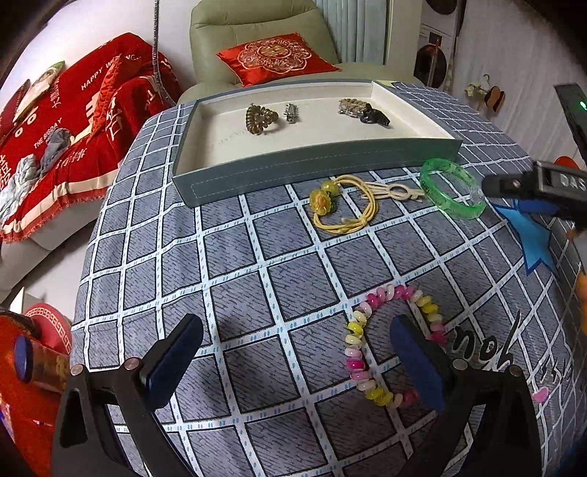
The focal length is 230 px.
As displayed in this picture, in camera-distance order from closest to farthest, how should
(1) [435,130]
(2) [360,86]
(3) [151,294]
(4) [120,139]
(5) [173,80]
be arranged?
(3) [151,294]
(1) [435,130]
(2) [360,86]
(4) [120,139]
(5) [173,80]

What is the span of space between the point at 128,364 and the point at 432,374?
0.113 metres

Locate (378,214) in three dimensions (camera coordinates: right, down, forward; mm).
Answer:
(62, -28, 163)

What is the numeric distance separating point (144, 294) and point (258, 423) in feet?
0.381

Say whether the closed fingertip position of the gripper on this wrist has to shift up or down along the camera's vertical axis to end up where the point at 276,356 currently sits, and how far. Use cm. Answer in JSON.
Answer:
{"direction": "down", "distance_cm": 2.2}

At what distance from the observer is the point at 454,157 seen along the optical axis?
19.6cm

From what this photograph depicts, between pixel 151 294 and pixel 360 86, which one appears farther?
pixel 360 86

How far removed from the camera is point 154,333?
4.72 inches

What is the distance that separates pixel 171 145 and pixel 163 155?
0.078 feet

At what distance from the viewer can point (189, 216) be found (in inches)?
6.74

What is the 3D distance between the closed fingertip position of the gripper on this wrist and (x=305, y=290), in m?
0.013

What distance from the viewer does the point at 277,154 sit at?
0.156 m

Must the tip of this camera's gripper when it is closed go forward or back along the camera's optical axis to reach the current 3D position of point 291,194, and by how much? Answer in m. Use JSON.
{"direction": "forward", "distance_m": 0.047}

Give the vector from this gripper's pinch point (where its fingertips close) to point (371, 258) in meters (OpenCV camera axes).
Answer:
(0.049, -0.030, 0.012)

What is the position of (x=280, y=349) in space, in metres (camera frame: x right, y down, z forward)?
(-0.009, 0.053, 0.115)

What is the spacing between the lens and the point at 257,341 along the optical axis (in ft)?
0.385

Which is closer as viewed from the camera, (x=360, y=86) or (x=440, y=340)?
(x=440, y=340)

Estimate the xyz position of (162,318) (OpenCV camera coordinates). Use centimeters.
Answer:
(-8.8, 4.4, 12.6)

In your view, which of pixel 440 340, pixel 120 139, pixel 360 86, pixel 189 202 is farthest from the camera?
pixel 120 139

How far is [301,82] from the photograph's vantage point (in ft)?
0.906

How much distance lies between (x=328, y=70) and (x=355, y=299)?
0.963 m

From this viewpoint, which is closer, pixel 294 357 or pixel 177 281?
pixel 294 357

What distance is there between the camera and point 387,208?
0.167 meters

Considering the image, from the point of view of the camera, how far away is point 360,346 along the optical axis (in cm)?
10.9

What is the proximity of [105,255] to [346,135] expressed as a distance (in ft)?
0.902

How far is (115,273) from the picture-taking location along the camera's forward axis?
0.144 meters

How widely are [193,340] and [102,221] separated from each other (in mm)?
188
